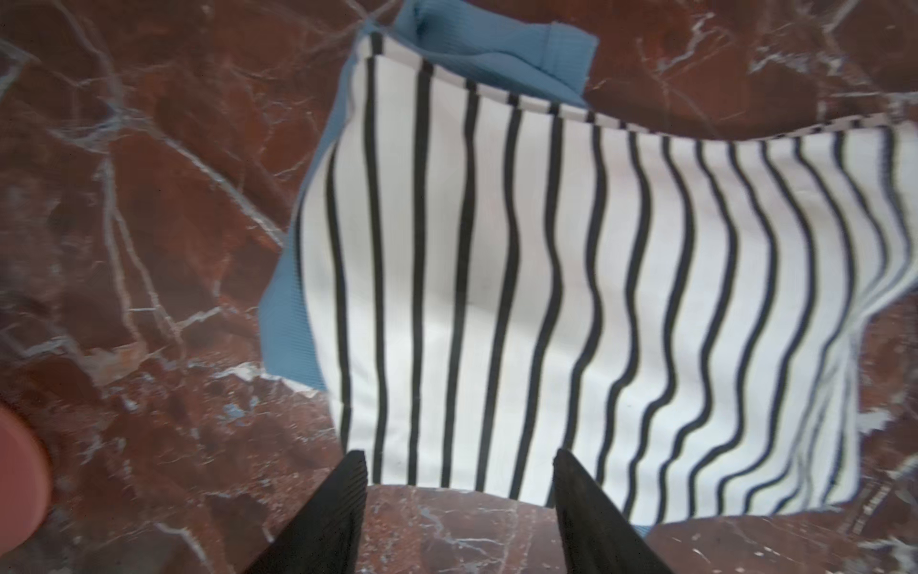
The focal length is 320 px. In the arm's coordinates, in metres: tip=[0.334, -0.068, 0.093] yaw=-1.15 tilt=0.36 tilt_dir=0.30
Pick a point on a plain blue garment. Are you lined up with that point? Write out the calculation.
Plain blue garment: at (478, 55)
Where the gripper would land: (452, 379)
Offset right in the image ≈ 0.013 m
Offset up in the image ≈ 0.139 m
Image right, in the arm's axes = (cos(yaw), sin(yaw)) = (cos(-1.15), sin(-1.15)) = (0.408, -0.913)
Image up, in the arm's axes = (-sin(yaw), cos(yaw)) = (0.913, 0.408)
Move = offset right · image right + offset up · image up = 0.013 · (0.408, -0.913) + 0.139 · (0.913, 0.408) = (0.132, 0.045) m
Goal = tip + move = (0.334, -0.068) + (0.132, 0.045) = (0.466, -0.023) m
Length of the move = √(0.132² + 0.045²) = 0.139 m
Lined up (within 0.02 m)? 0.139 ≥ 0.02, so no
